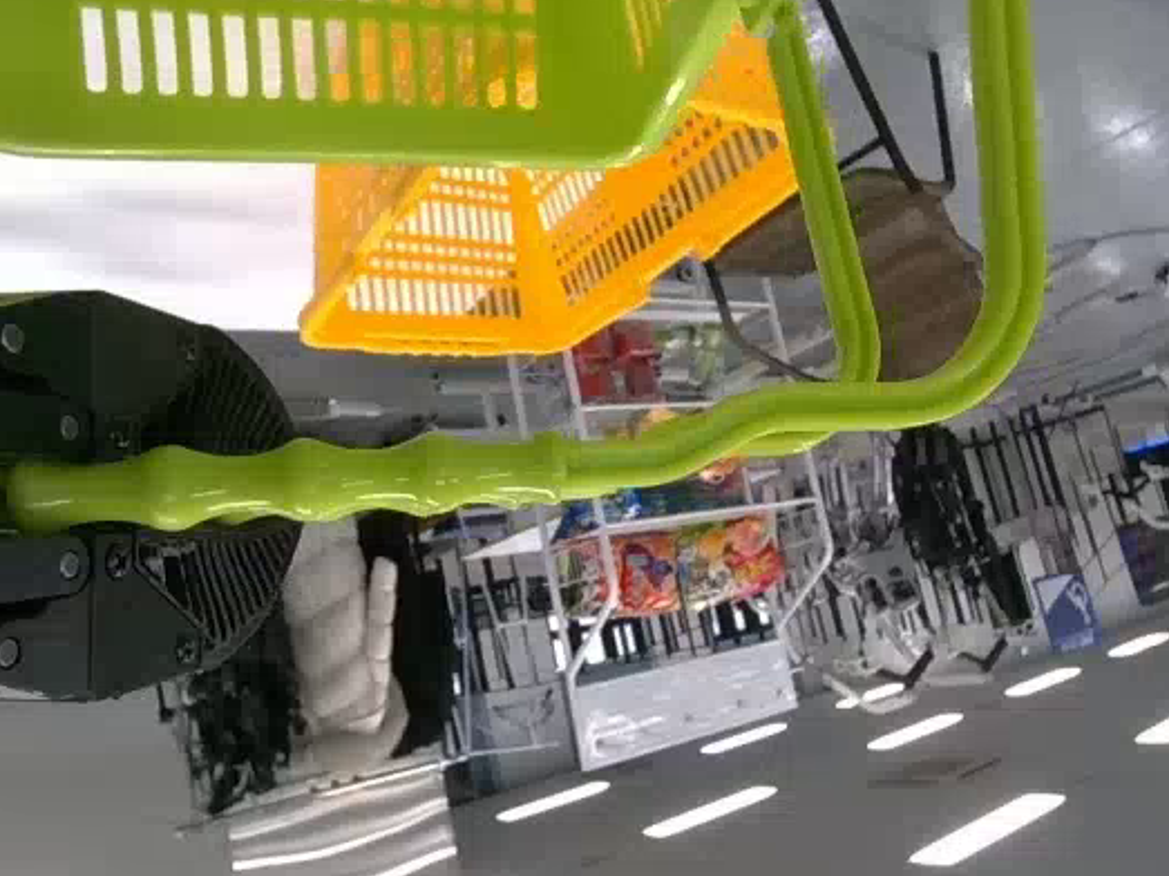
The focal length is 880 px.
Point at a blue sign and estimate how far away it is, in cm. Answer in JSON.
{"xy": [1069, 613], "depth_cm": 651.6}
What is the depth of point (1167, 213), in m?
3.39
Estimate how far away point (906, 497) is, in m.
4.44
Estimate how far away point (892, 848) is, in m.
5.08
